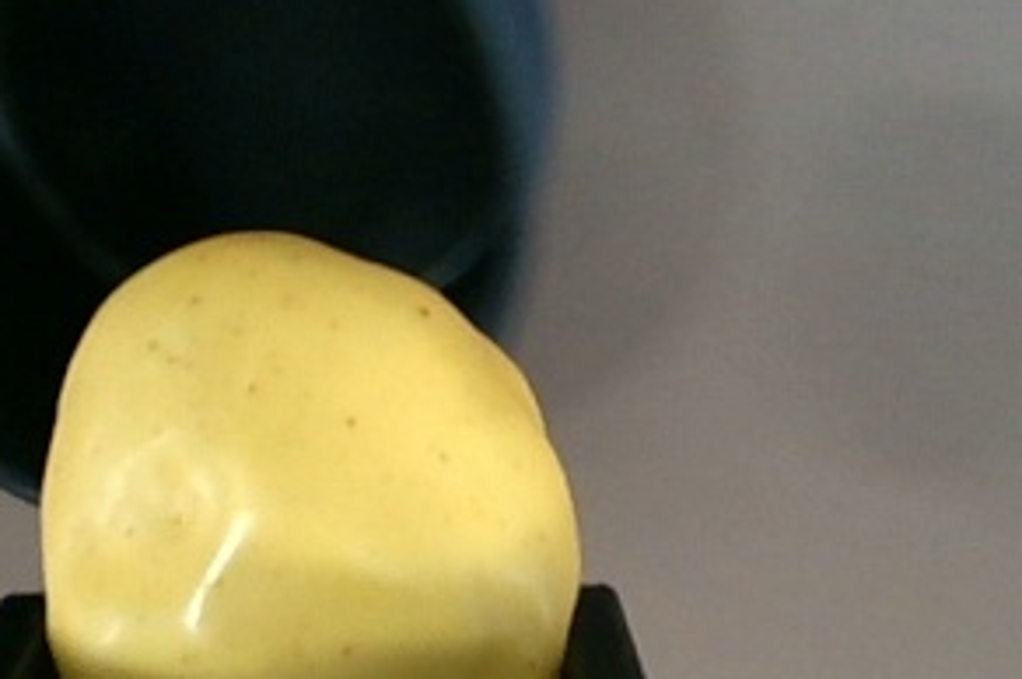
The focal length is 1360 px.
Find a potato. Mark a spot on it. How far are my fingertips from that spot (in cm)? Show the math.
Where the fingertips would meet: pixel (308, 649), depth ≈ 16.4 cm
Potato: pixel (306, 516), depth ≈ 12.8 cm
Forward = object depth - fingertip depth = 12.8 - 16.4 = -3.6 cm
Right of the fingertips ≈ 0.2 cm
Down from the fingertips ≈ -2.6 cm
Total distance = √(forward² + right² + down²) = √((-3.6)² + 0.2² + (-2.6)²) = 4.4 cm
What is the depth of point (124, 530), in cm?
13.2
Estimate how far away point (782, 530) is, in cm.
35.5
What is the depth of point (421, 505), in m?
0.130
